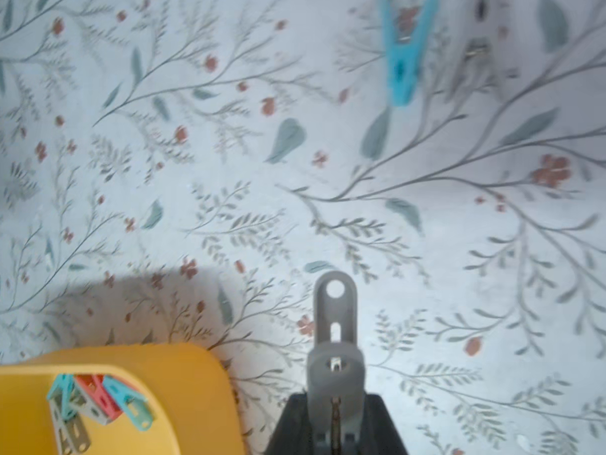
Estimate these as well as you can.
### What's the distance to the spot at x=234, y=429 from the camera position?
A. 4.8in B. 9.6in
B. 9.6in

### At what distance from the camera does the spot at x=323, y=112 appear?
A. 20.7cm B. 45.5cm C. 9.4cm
A. 20.7cm

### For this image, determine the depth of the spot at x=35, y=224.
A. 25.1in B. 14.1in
B. 14.1in

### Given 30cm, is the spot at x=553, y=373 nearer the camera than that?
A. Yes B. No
A. Yes

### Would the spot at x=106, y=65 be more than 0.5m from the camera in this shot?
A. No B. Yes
A. No

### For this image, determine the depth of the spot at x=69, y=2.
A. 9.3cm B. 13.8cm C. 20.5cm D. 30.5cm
D. 30.5cm

